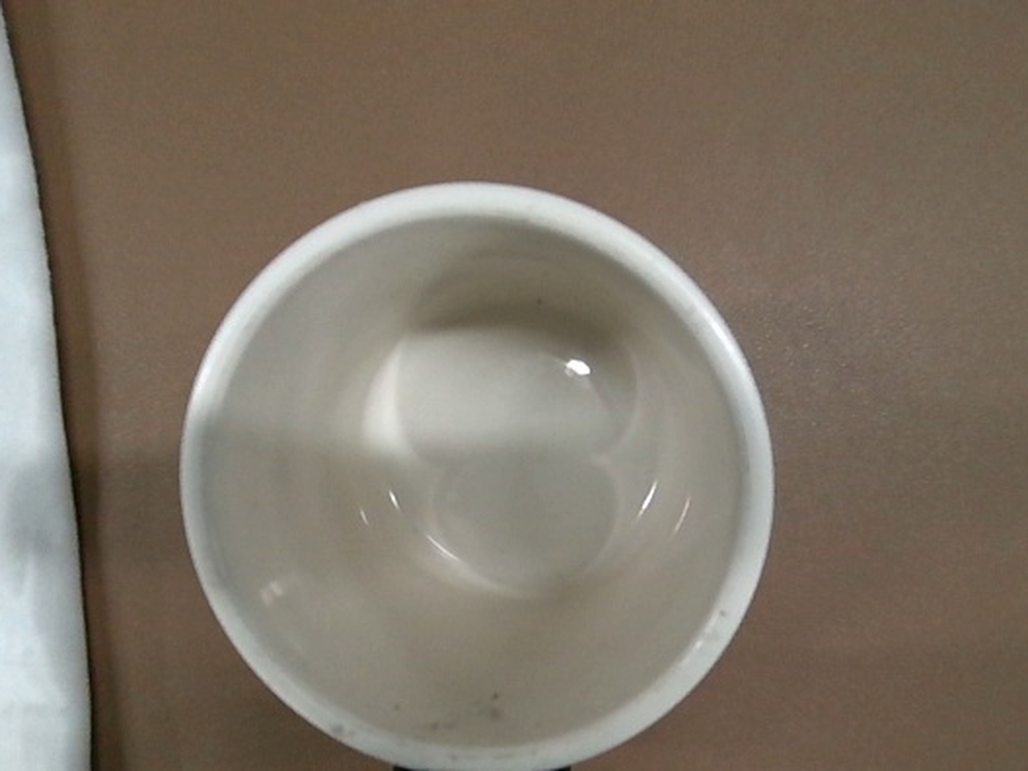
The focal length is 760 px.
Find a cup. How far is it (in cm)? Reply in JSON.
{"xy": [477, 458], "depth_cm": 20.1}
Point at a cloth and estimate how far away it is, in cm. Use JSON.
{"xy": [0, 709], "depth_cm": 20.9}
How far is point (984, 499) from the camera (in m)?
0.207
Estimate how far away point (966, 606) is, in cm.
20.9
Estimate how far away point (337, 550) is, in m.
0.165
